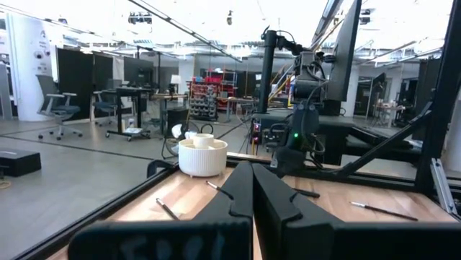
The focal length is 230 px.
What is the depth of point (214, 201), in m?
0.069
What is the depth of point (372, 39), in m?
3.579
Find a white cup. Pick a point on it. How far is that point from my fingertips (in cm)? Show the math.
Where the fingertips would meet: at (254, 173), depth ≈ 11.0 cm
White cup: at (204, 139), depth ≈ 60.6 cm
Forward = object depth - fingertip depth = 60.6 - 11.0 = 49.6 cm
Right of the fingertips ≈ -8.4 cm
Down from the fingertips ≈ 0.1 cm
Total distance = sqrt(forward^2 + right^2 + down^2) = sqrt(49.6^2 + (-8.4)^2 + 0.1^2) = 50.3 cm
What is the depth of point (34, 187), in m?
2.001
